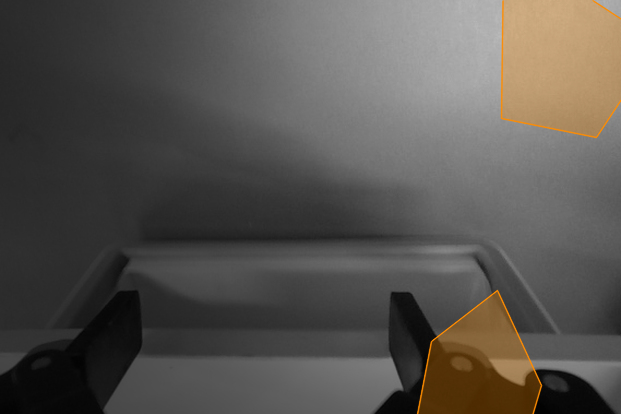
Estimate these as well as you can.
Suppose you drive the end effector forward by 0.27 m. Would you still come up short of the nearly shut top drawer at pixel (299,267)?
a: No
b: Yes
a
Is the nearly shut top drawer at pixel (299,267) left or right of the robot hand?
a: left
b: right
b
